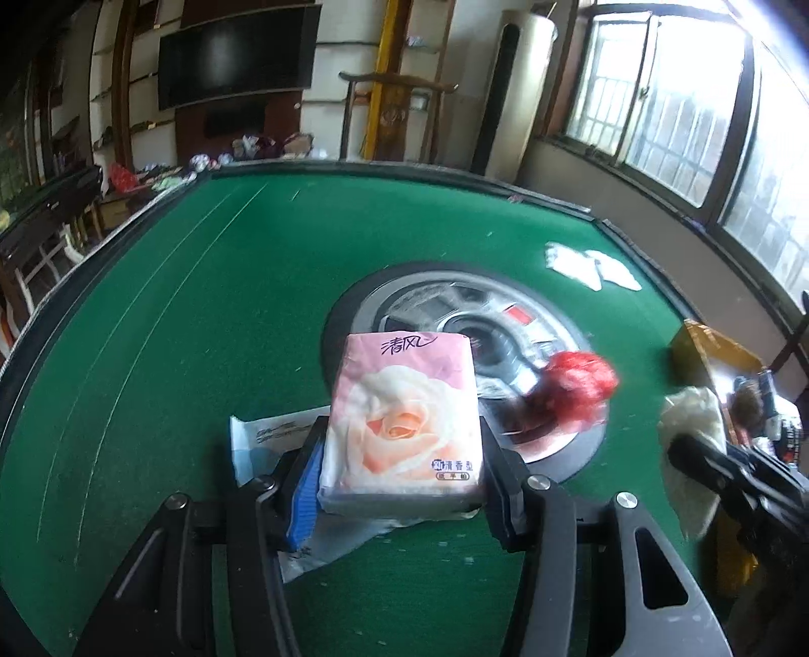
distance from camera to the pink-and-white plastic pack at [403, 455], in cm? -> 9.7 centimeters
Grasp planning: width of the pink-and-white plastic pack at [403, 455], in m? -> 0.053 meters
